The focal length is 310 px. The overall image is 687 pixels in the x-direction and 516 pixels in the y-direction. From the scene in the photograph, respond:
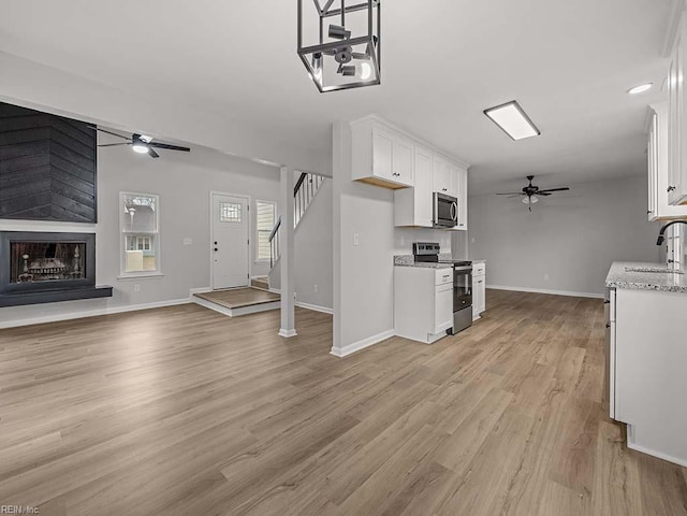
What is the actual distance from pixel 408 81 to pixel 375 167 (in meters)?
0.90

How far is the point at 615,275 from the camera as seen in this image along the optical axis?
2266 millimetres

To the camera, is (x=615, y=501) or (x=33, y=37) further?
(x=33, y=37)

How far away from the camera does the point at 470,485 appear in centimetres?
153

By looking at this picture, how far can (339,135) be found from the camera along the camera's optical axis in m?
3.38

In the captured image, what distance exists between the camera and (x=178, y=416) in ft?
7.02

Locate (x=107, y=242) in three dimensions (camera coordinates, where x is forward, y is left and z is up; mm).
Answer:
(5328, 4012, 265)

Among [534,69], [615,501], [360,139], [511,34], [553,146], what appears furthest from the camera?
[553,146]

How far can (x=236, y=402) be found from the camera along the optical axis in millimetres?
2334

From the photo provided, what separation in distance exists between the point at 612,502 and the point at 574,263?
275 inches

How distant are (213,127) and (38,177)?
11.1ft

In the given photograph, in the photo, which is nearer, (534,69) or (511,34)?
(511,34)

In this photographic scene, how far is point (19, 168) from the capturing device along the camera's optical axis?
4414 mm

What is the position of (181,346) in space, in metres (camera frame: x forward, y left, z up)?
(3.62, 1.87, -1.03)

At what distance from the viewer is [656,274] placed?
2.39m

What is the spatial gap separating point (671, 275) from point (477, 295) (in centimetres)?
266

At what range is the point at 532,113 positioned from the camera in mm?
3186

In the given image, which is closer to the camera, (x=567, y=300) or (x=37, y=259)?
(x=37, y=259)

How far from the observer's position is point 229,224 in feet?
22.7

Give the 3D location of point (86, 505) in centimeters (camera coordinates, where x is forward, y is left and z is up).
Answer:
(139, 114, -110)

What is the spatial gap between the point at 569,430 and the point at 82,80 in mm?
4277

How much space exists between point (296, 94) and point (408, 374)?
2686 mm

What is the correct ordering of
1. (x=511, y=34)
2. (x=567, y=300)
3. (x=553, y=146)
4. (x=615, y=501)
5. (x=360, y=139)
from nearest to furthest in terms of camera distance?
(x=615, y=501) → (x=511, y=34) → (x=360, y=139) → (x=553, y=146) → (x=567, y=300)
